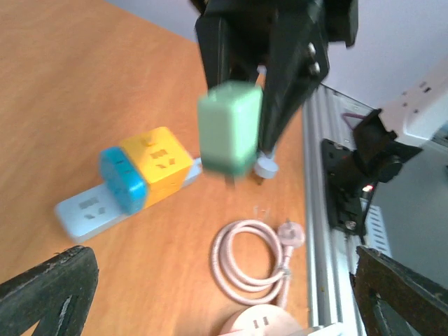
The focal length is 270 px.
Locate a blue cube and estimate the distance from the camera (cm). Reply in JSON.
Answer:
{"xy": [123, 180], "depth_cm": 25.9}

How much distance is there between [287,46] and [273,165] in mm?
285

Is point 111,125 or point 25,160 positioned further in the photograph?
point 111,125

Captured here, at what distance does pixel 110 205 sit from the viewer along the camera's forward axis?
30.0 centimetres

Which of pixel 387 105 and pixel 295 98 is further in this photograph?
pixel 387 105

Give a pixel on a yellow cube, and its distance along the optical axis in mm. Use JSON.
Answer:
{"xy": [158, 164], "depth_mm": 281}

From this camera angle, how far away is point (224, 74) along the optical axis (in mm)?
176

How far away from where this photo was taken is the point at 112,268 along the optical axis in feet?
0.95

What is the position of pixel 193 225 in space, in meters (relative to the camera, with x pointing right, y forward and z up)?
(-0.036, 0.353, -0.077)

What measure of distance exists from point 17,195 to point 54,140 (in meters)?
0.08

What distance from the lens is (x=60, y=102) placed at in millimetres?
381

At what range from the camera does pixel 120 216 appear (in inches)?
11.87

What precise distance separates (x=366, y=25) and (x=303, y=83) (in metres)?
0.55

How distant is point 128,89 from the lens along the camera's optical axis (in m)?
0.44

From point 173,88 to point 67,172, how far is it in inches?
9.34

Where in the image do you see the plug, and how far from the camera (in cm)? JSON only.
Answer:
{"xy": [290, 234], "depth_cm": 36.8}

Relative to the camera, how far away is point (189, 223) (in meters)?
0.35

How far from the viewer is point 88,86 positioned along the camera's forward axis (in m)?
0.42

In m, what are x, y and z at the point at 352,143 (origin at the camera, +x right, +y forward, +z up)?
(0.285, 0.599, 0.048)

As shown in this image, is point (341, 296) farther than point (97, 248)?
Yes
